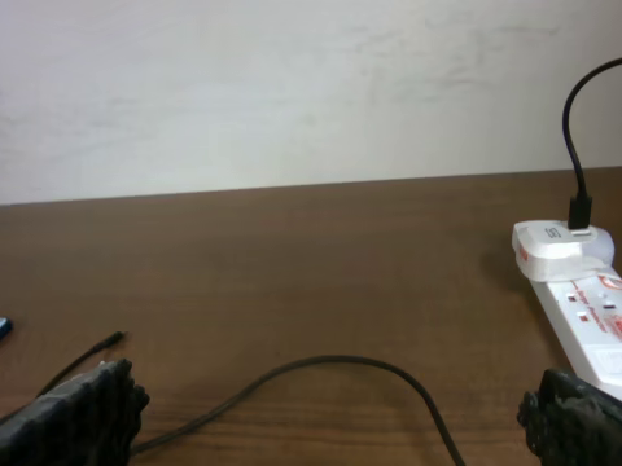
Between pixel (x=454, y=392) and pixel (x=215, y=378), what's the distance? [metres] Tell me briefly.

0.177 m or so.

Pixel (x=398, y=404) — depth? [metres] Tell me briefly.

0.284 m or so.

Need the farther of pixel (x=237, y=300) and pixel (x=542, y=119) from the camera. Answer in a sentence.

I'd go with pixel (x=542, y=119).

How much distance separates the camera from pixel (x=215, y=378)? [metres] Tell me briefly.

About 0.327 m.

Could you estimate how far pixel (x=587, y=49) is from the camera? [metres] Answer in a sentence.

It's about 0.502 m away.

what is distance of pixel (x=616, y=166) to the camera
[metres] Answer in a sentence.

Pixel (x=616, y=166) sits about 0.565 m away.

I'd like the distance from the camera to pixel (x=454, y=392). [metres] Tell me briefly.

Maybe 0.285 m.

